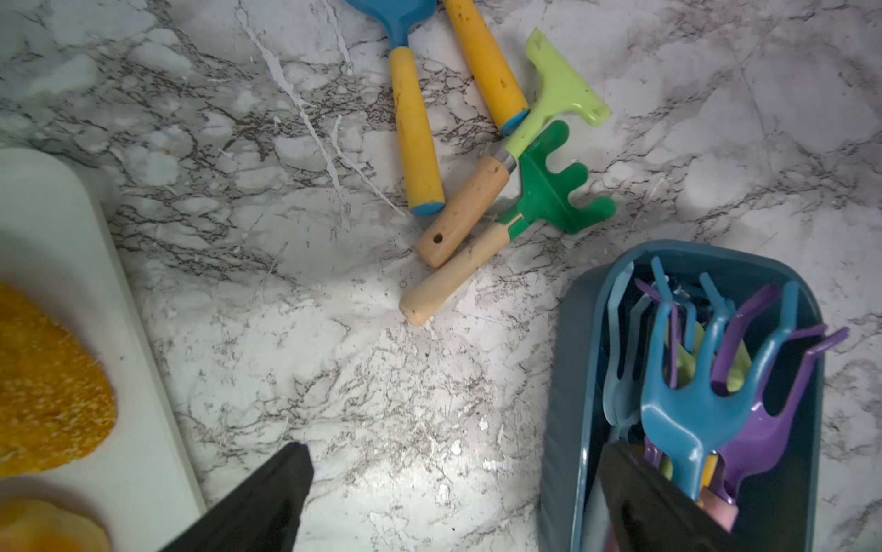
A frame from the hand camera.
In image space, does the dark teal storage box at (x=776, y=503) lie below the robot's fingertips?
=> Yes.
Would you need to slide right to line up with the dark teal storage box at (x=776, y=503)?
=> Yes
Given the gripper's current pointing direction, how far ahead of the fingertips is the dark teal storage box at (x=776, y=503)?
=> Approx. 5.5cm.
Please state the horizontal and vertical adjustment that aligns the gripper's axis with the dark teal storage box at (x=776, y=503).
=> 21.4cm to the right; 12.4cm down.
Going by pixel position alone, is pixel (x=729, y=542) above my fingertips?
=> No.
